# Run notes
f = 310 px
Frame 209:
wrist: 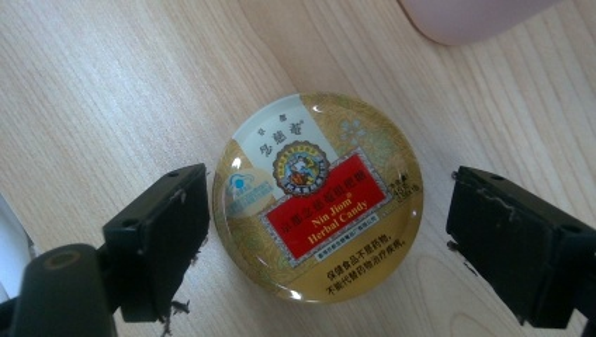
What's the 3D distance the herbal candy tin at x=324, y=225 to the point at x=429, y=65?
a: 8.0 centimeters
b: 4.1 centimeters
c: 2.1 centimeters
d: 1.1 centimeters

a

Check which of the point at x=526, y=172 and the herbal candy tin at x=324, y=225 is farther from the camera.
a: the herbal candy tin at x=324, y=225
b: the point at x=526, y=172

b

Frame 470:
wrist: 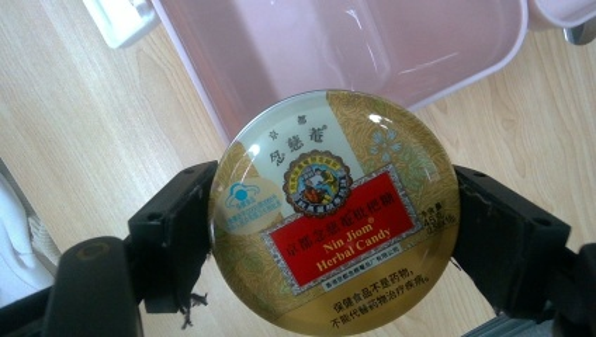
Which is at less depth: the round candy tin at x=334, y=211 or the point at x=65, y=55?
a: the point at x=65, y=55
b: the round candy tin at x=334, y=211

b

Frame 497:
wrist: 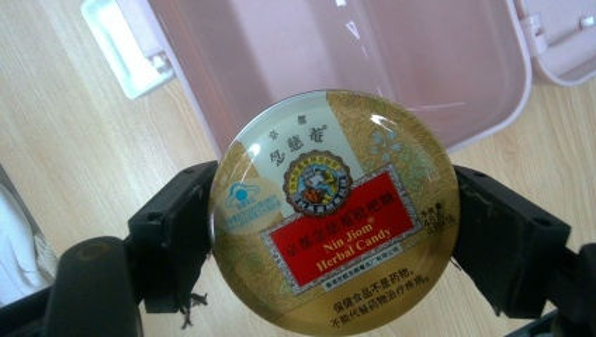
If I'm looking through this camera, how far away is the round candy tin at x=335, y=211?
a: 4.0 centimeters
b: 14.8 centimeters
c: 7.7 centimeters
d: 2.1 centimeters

c

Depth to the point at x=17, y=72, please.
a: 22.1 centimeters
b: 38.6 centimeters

a

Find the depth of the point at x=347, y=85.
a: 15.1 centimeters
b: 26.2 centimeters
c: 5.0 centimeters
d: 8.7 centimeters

b

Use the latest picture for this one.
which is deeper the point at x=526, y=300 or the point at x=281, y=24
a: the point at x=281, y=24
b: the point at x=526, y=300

a

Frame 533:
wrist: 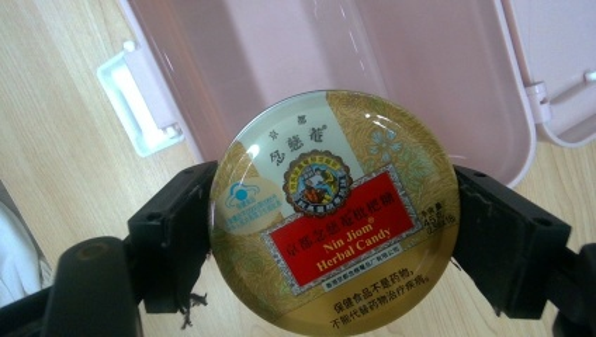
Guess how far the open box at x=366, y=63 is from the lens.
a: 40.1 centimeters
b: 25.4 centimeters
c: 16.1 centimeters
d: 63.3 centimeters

b

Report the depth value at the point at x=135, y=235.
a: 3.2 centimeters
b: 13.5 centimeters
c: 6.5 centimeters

c

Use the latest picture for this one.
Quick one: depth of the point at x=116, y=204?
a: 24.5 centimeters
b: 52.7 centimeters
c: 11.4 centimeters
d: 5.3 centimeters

a

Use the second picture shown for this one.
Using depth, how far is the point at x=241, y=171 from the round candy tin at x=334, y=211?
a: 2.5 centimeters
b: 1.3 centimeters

a

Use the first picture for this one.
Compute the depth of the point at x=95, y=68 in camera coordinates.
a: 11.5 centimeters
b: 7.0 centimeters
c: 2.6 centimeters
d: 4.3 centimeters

a

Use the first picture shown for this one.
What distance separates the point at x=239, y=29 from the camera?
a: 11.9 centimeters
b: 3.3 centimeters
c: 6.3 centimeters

a

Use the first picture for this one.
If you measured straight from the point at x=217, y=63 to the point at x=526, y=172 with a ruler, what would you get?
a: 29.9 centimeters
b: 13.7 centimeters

b

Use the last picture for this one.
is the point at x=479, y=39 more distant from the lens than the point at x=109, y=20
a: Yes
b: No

b

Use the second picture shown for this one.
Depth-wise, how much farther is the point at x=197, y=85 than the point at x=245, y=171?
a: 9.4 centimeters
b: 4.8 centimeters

b

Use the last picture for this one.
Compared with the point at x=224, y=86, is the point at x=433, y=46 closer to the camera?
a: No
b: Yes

b

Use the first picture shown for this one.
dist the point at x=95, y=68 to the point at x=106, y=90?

0.9 centimeters.

